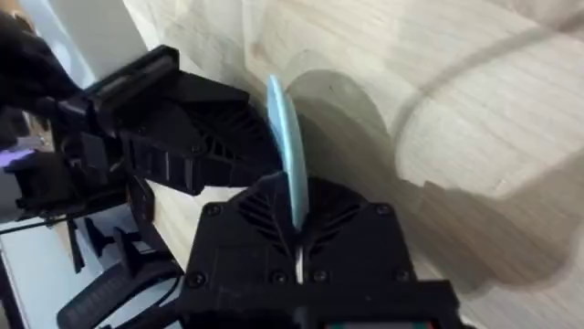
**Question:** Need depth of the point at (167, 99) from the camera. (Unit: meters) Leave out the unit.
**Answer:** 0.229

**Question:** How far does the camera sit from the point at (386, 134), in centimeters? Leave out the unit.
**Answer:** 18.8

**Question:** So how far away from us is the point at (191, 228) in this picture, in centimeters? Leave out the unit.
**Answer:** 42.5

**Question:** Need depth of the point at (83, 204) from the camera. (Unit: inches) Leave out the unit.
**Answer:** 19.0

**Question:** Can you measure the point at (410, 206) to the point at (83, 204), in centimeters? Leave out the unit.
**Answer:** 47.5

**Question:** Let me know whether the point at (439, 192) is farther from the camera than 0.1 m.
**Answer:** yes

